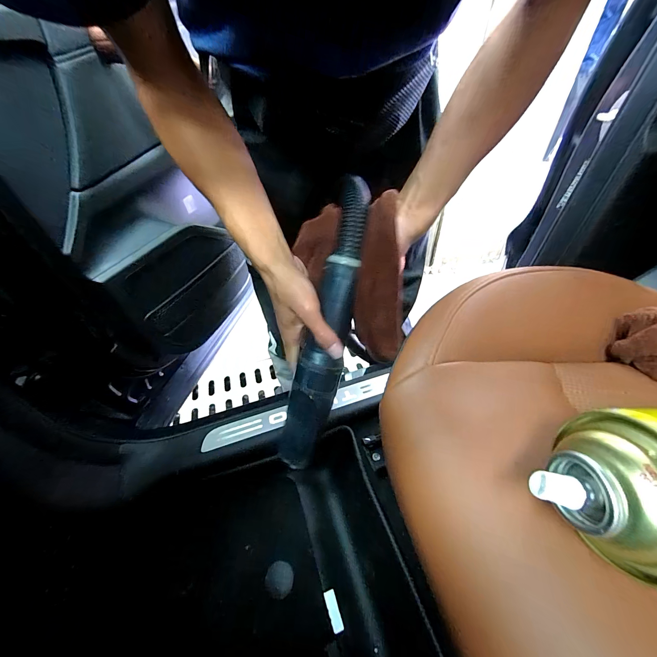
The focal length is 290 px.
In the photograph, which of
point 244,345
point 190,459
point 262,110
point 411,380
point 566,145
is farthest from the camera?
point 244,345

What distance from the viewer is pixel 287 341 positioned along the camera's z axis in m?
0.354

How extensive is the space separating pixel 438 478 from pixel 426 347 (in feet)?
0.313

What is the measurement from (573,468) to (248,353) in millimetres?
1171

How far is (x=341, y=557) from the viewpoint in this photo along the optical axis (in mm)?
429

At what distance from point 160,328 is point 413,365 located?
0.431 m

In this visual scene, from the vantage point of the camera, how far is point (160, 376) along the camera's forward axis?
2.155ft

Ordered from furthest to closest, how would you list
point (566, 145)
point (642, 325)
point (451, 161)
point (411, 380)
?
point (566, 145) > point (451, 161) > point (642, 325) > point (411, 380)

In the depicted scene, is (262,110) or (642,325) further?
(262,110)

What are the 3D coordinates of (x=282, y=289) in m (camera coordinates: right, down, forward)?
(-0.050, -0.042, 0.319)

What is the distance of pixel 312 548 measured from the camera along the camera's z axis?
429mm

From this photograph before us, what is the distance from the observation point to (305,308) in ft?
1.030

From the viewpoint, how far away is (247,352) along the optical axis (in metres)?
1.215

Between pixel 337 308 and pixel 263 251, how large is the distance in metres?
0.104

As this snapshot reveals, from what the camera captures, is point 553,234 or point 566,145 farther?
point 566,145

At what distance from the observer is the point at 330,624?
371 millimetres

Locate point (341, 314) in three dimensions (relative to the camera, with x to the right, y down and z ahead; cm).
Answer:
(1.5, -1.6, 33.7)

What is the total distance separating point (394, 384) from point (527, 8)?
0.362 m

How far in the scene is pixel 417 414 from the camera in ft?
0.722

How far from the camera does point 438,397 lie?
0.721 ft

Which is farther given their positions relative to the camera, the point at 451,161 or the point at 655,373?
the point at 451,161

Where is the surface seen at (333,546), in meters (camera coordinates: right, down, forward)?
(0.008, 0.329, 0.438)

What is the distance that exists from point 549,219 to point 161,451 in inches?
31.33
